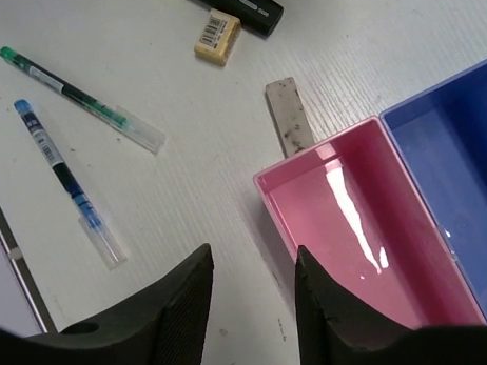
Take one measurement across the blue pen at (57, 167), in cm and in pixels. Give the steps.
True size ≈ 14.1 cm
Edges: (16, 102), (118, 264)
Apparent size = √((118 − 16)² + (264 − 102)²) = 191 px
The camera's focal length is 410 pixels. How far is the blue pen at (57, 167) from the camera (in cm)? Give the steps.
Depth = focal length × true size ÷ apparent size = 410 × 14.1 ÷ 191 = 30.3 cm
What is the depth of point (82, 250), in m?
0.295
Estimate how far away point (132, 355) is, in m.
0.062
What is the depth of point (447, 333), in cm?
3.5
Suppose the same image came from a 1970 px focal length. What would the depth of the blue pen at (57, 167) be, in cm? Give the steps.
Depth = focal length × true size ÷ apparent size = 1970 × 14.1 ÷ 191 = 145.4 cm
